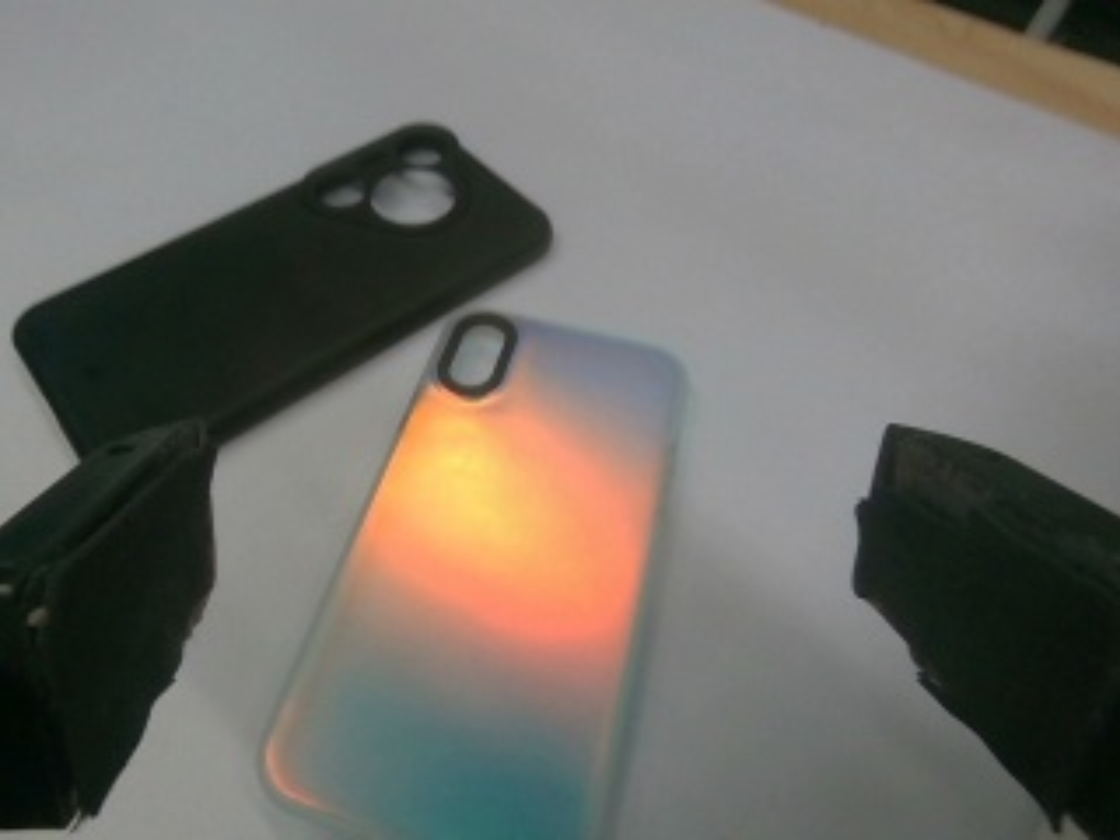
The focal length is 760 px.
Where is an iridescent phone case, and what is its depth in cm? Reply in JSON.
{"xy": [505, 561], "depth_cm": 19.4}
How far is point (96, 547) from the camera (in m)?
0.066
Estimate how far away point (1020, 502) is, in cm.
7.0
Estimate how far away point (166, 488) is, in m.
0.078
